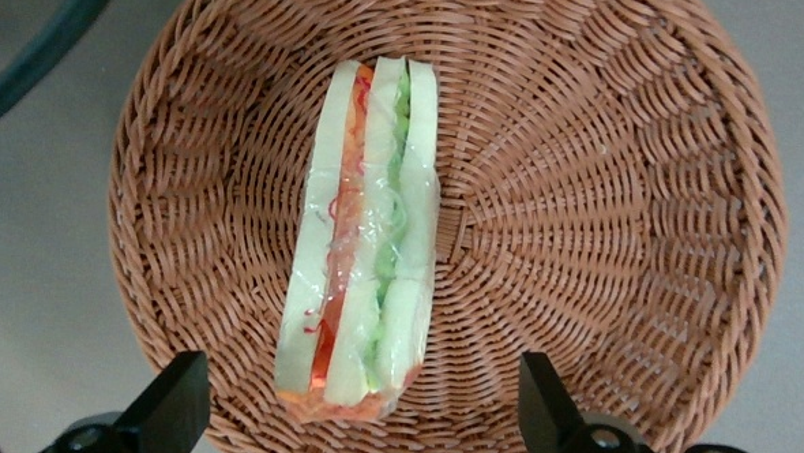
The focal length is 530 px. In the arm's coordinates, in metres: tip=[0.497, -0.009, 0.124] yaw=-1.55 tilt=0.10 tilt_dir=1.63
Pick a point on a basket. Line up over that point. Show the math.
Basket: pixel (623, 60)
Spot straight below the gripper: (370, 352)
Gap right in the image ≈ 0.100 m
Gap up in the image ≈ 0.094 m
Image right, in the arm's axes = (cos(yaw), sin(yaw)) = (cos(-1.55), sin(-1.55)) = (0.021, -1.000)
Image up, in the arm's axes = (-sin(yaw), cos(yaw)) = (1.000, 0.021)
Move = gap right × image right + gap up × image up = 0.100 × (0.021, -1.000) + 0.094 × (1.000, 0.021) = (0.096, -0.098) m
Target = tip + move = (0.497, -0.009) + (0.096, -0.098) = (0.593, -0.107) m
Distance to move = √(0.096² + (-0.098)²) = 0.137 m
Lined up before moving (within 0.02 m)? 0.137 ≥ 0.02, so no
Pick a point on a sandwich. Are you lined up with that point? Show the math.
Sandwich: pixel (363, 246)
Spot straight below the gripper: (370, 352)
Gap right in the image ≈ -0.005 m
Gap up in the image ≈ 0.027 m
Image right, in the arm's axes = (cos(yaw), sin(yaw)) = (cos(-1.55), sin(-1.55)) = (0.021, -1.000)
Image up, in the arm's axes = (-sin(yaw), cos(yaw)) = (1.000, 0.021)
Move = gap right × image right + gap up × image up = -0.005 × (0.021, -1.000) + 0.027 × (1.000, 0.021) = (0.027, 0.006) m
Target = tip + move = (0.497, -0.009) + (0.027, 0.006) = (0.524, -0.003) m
Distance to move = √(0.027² + 0.006²) = 0.028 m
Lined up (within 0.02 m)? 0.028 ≥ 0.02, so no
